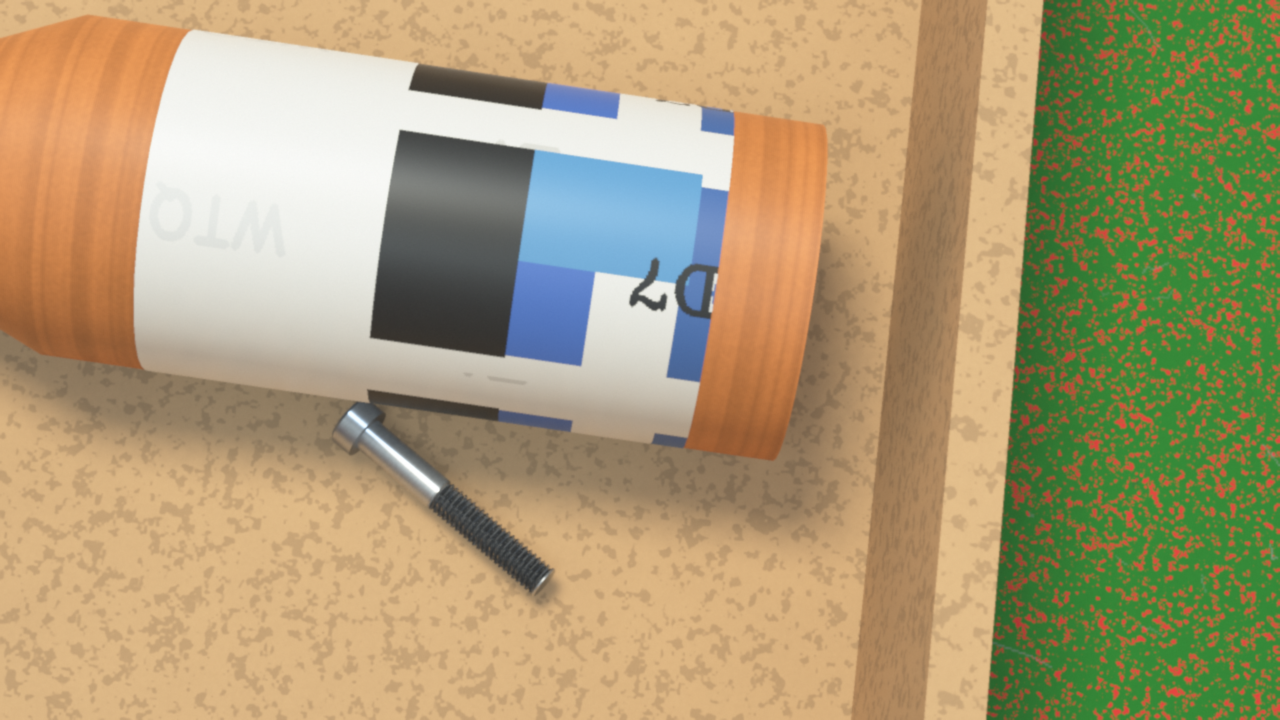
- How far away does the point at (470, 475) sit from the point where this was shot?
1: 42.3 centimeters 2: 91.8 centimeters
- 1: 42.3 centimeters
- how far is it the bolt at (438, 493) to the point at (470, 475)
- 1.0 centimeters
- Length of the straight line joining the point at (1022, 228) and the point at (117, 104)?
1: 13.9 centimeters 2: 2.9 centimeters 3: 6.3 centimeters
- 1: 13.9 centimeters
- Find the distance between the point at (117, 104) and the camera.
1: 38.0 centimeters 2: 12.1 centimeters 3: 21.4 centimeters
- 1: 38.0 centimeters
- Calculate the distance from the point at (740, 687) to the point at (478, 319).
1: 1.0 centimeters 2: 8.1 centimeters 3: 2.0 centimeters 4: 4.0 centimeters
- 2: 8.1 centimeters
- how far away is the bolt at (438, 493) from the camera in this shot
1: 28.4 centimeters 2: 41.4 centimeters 3: 60.2 centimeters 4: 19.5 centimeters
- 2: 41.4 centimeters
- How much further from the lens than the point at (478, 319) is the point at (1033, 223)?
1: 4.0 centimeters 2: 6.8 centimeters
- 2: 6.8 centimeters
